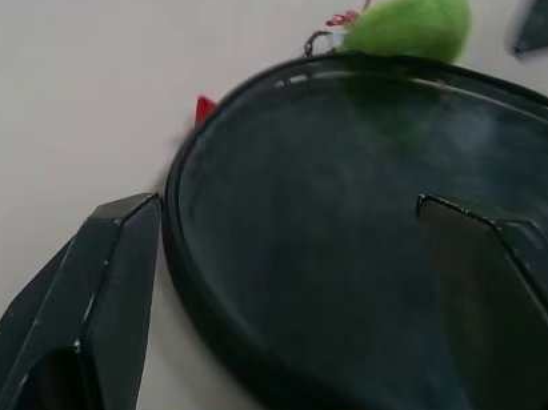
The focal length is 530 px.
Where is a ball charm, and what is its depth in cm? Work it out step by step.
Location: (407, 19)
Edges: (363, 11), (471, 22)
Size in the image = sqrt((471 - 363)**2 + (22 - 11)**2) = 109 px
Real size ~ 5.2 cm
Depth = focal length * real size / size in the image = 530 * 5.2 / 109 = 25.3 cm
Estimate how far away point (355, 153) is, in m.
0.217
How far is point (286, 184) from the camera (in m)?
0.200
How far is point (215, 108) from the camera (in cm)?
22.4
